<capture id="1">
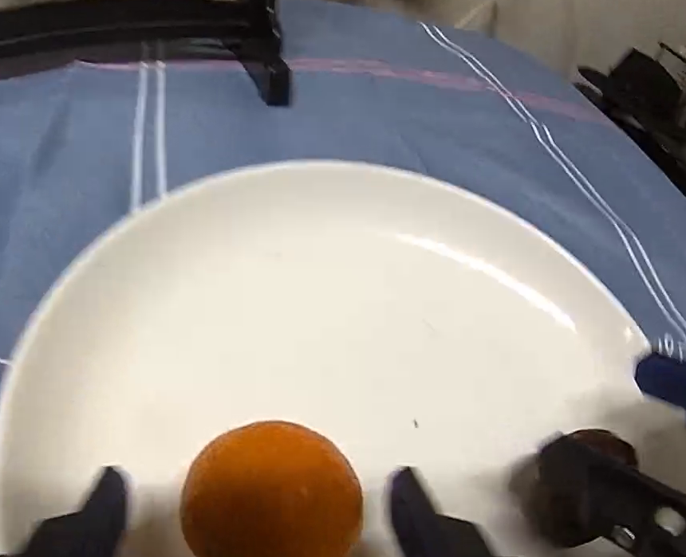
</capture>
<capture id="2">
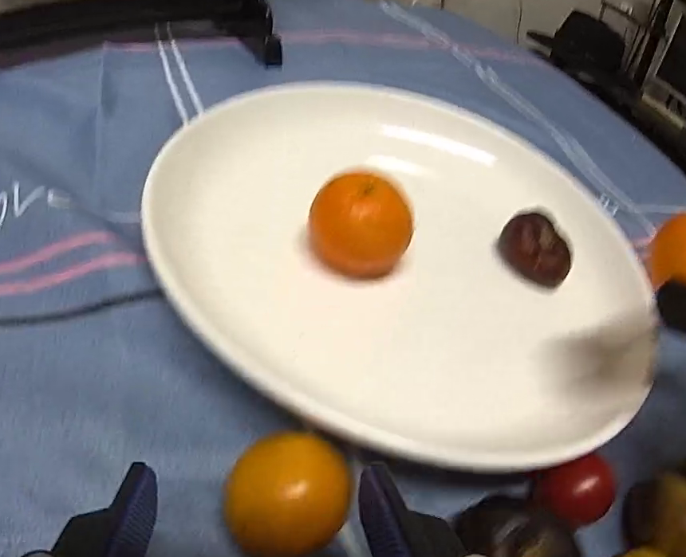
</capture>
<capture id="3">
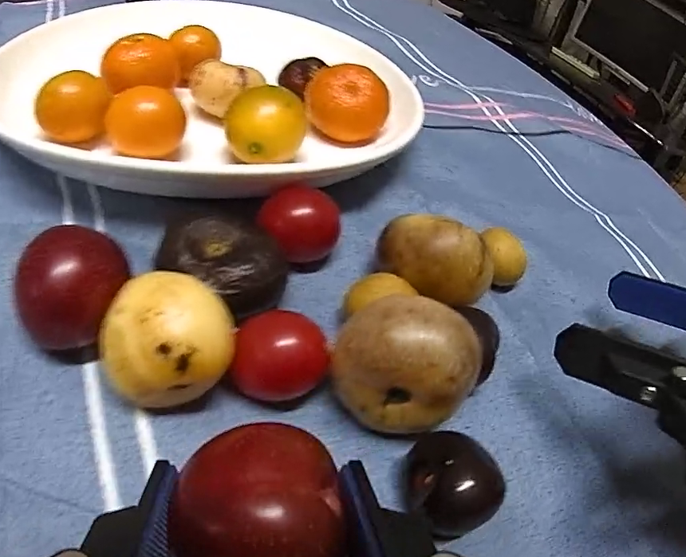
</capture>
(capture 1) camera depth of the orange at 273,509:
9.7 cm
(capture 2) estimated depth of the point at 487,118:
39.6 cm
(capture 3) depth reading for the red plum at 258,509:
8.6 cm
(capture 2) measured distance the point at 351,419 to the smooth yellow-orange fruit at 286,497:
3.0 cm
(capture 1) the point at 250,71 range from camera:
35.8 cm
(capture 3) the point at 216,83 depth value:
22.9 cm
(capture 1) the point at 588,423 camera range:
18.7 cm
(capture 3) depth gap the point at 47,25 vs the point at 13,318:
11.9 cm
